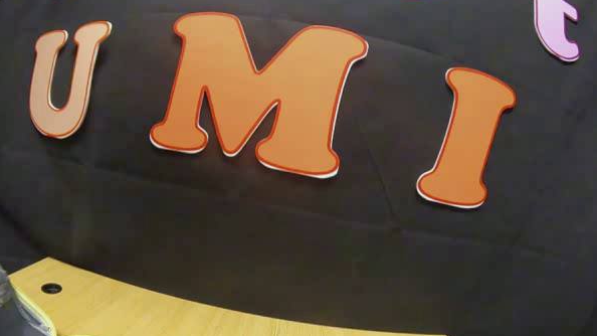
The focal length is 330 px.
Question: For my depth test, please say which of the spot at (554, 141) and the spot at (117, 214) is the farther object. Answer in a sentence.
Answer: From the camera's viewpoint, the farther of the spot at (554, 141) and the spot at (117, 214) is the spot at (117, 214).

Question: Can you tell how far the spot at (186, 301) is from the camera? Answer in a sentence.
Answer: From the viewpoint of this photo, the spot at (186, 301) is 63.4 cm away.

Question: Find the depth of the spot at (483, 143). Answer in a sentence.
Answer: The distance between the lens and the spot at (483, 143) is 52.1 cm.

Question: What distance is there between the spot at (554, 141) and the spot at (349, 297)? Answer in a sentence.
Answer: The distance separating the spot at (554, 141) and the spot at (349, 297) is roughly 55.1 cm.

Question: What's the z-distance of the spot at (69, 115) from the camera? Answer in a sentence.
Answer: Seen from the camera, the spot at (69, 115) lies at a depth of 58.6 cm.

Question: For this image, determine the depth of the spot at (284, 91). Answer in a sentence.
Answer: From the viewpoint of this photo, the spot at (284, 91) is 53.7 cm away.

Question: What's the z-distance of the spot at (349, 297) from the camera? Answer in a sentence.
Answer: Along the camera's viewing axis, the spot at (349, 297) is 59.2 cm out.

